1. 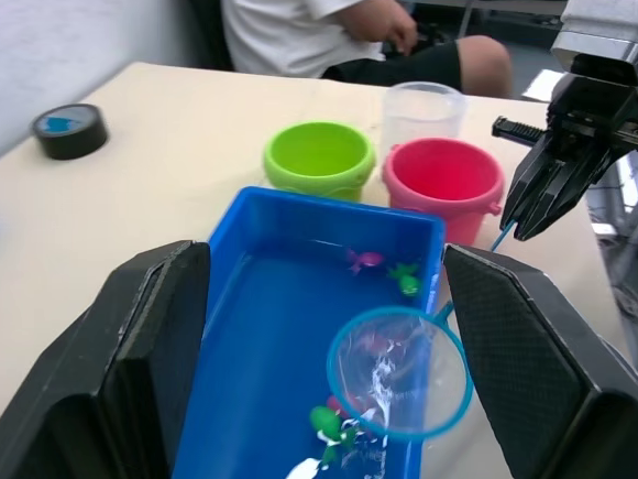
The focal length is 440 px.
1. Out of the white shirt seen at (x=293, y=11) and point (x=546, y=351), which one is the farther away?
the white shirt seen at (x=293, y=11)
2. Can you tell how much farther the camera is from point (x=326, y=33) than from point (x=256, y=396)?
about 24.3 inches
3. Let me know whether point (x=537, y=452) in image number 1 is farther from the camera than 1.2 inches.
yes
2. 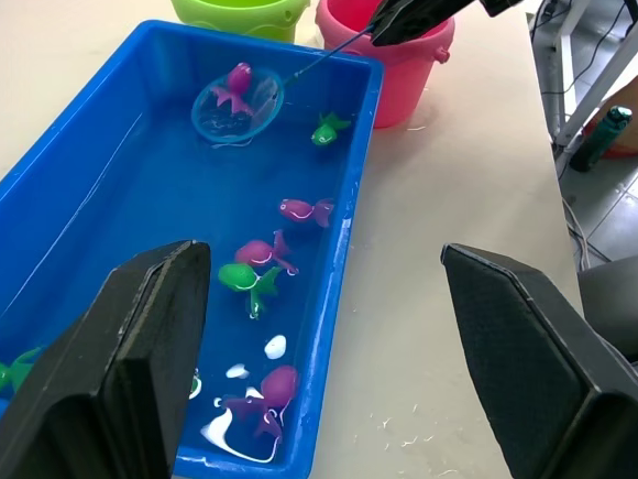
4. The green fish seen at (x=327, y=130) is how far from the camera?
about 13.4 inches
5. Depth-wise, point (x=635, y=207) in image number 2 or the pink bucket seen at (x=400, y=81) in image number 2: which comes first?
the pink bucket seen at (x=400, y=81) in image number 2
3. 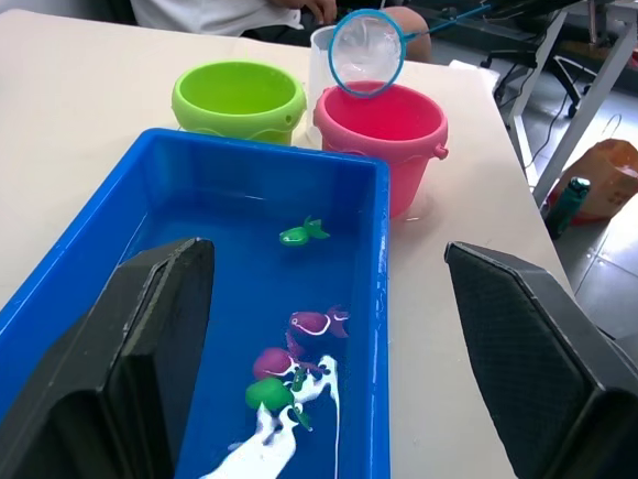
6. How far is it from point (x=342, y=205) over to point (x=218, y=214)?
about 4.1 inches
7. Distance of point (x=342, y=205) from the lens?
about 13.4 inches
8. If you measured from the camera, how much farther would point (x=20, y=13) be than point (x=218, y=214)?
about 12.6 inches
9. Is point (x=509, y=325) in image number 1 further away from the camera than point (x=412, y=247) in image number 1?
no
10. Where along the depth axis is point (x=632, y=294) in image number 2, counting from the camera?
about 15.9 inches
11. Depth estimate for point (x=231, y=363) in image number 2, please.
about 9.4 inches
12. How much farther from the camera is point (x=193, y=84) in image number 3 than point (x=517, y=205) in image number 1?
4.2 inches
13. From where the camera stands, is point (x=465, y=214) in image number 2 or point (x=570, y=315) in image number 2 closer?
point (x=570, y=315) in image number 2
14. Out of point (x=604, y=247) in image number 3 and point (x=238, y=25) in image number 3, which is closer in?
point (x=238, y=25) in image number 3
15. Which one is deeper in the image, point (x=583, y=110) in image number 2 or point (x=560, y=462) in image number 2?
point (x=583, y=110) in image number 2
